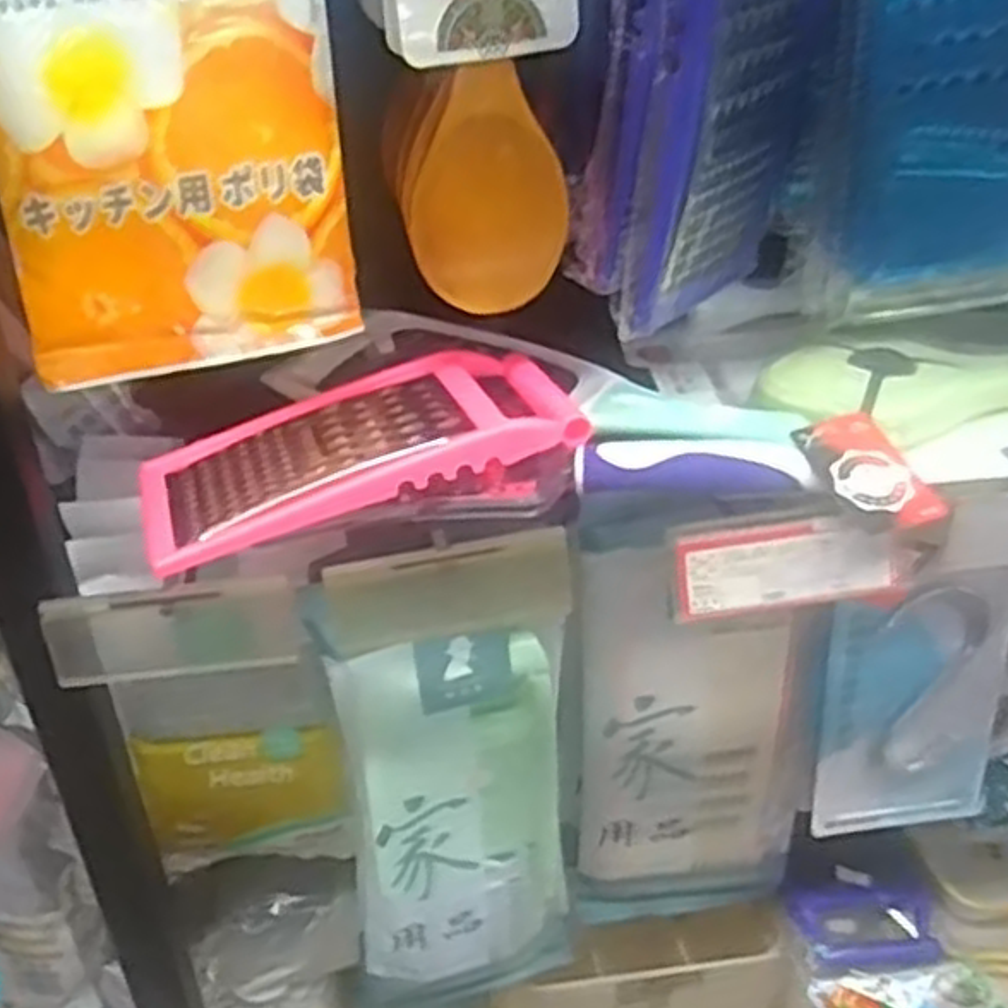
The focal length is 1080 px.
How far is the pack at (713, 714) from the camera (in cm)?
63.9
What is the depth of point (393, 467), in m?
0.492
